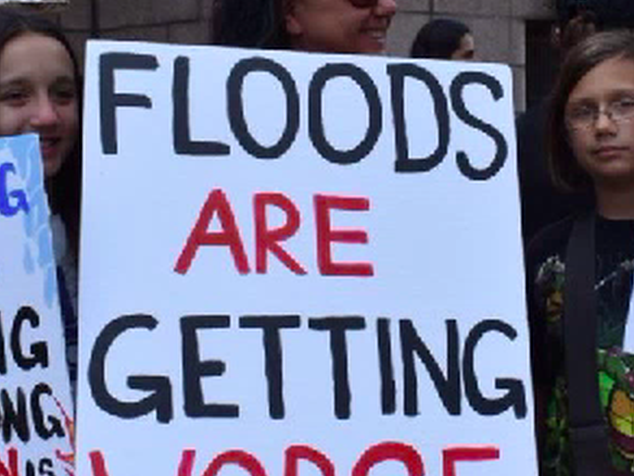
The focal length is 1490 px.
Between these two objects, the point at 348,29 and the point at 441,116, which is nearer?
the point at 441,116

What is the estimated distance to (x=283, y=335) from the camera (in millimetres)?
2075

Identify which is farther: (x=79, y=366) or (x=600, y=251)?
(x=600, y=251)

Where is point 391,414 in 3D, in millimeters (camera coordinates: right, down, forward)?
(105, 245, 2075)

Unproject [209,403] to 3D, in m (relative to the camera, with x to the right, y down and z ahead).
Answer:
(-0.15, 0.22, 2.04)

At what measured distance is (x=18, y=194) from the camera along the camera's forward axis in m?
2.15

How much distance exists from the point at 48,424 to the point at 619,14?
199 cm

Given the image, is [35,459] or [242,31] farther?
[242,31]

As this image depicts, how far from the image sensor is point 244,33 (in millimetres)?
2661

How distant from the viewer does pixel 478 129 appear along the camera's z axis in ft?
7.13

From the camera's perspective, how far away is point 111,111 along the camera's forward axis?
6.81ft

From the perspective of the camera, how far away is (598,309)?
2503mm

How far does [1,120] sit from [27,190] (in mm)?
249

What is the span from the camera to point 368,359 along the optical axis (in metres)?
2.08

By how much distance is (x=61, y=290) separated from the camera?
2.34 m

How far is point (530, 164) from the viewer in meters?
2.93

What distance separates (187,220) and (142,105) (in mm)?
171

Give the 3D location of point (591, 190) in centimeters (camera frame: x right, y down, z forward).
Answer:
(50, -9, 270)

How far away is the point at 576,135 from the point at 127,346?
0.94m

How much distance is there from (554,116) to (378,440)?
854 mm

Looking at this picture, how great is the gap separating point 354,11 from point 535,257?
1.75ft
